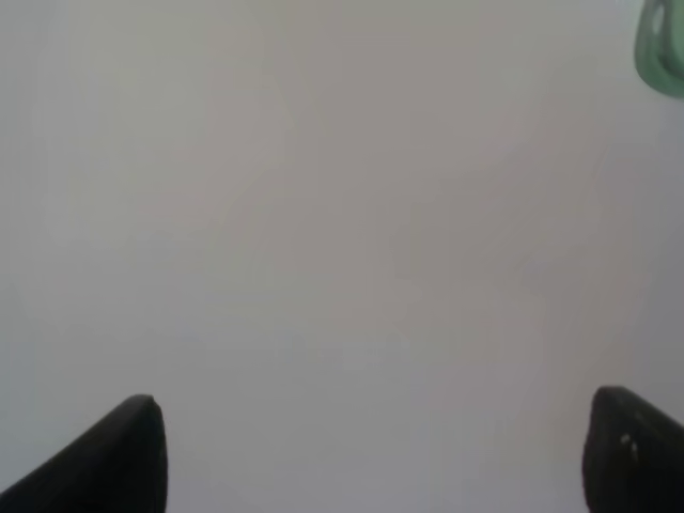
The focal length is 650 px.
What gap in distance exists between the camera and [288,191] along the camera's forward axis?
1.129 feet

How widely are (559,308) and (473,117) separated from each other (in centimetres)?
11.0

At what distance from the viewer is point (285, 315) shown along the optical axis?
0.355 meters

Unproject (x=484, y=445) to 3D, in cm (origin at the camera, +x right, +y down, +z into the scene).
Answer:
(7.5, 10.2, 35.9)

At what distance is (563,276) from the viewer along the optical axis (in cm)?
34.2

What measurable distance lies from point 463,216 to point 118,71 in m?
0.195

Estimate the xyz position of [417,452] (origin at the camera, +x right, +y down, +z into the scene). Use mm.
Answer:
(39, 107, 363)

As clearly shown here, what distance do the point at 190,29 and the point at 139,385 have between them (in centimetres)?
19.5

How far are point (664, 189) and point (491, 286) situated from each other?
99 mm

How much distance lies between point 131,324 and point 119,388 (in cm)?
3.9

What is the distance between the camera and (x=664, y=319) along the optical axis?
34.2cm

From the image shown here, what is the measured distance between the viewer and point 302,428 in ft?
1.196

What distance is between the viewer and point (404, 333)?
0.352 metres

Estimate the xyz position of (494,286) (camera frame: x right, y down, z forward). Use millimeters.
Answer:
(78, 14, 345)

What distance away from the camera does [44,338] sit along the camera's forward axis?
36.4 centimetres

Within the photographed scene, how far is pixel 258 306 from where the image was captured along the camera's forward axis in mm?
355

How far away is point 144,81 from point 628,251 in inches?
10.46

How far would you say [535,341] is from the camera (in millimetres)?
348
